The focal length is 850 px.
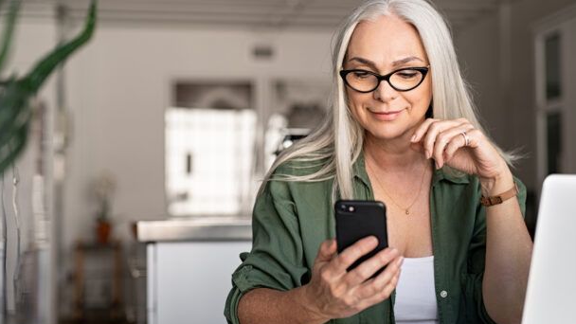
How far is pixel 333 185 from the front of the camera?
187cm

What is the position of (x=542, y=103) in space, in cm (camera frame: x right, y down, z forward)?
(185, -42, 615)

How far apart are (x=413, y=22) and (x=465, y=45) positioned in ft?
25.7

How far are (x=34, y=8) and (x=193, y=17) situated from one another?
1.65 metres

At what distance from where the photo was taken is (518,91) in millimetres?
8133

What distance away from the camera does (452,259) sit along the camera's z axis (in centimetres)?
184

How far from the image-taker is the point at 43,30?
327 inches

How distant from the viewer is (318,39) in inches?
385

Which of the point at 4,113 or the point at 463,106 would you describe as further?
the point at 463,106

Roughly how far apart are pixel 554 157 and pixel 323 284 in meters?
5.04

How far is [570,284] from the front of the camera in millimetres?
1108

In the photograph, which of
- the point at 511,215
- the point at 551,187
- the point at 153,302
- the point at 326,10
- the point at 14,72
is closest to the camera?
the point at 14,72

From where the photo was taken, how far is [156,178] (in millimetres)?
9474

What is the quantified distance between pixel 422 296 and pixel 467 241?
0.51 ft

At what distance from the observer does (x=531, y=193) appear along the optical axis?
23.9 feet

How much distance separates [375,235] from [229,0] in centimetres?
706

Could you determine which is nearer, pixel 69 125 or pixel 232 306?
pixel 232 306

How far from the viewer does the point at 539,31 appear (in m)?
6.13

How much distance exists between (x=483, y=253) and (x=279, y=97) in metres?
7.92

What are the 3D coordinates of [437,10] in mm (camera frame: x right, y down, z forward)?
(342, -346, 1943)

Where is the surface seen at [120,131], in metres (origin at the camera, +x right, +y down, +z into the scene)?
(-1.85, -0.34, 9.45)

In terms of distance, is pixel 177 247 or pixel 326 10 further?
pixel 326 10

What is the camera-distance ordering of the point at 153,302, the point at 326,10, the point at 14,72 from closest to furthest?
the point at 14,72
the point at 153,302
the point at 326,10
